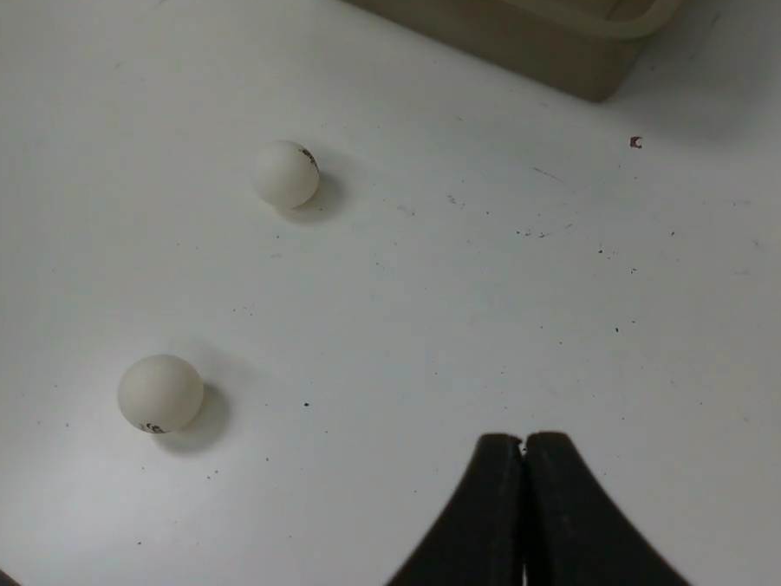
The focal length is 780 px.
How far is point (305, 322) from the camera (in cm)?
45.8
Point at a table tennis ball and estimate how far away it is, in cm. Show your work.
Pixel: (162, 385)
Edges: (161, 354), (161, 432)
Size in pixels = 432 - 354 = 78 px
Actual size: about 4.0 cm
Depth = focal length * actual size / size in pixels = 780 * 4.0 / 78 = 40.0 cm
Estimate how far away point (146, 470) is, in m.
0.42
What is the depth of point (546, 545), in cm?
8.8
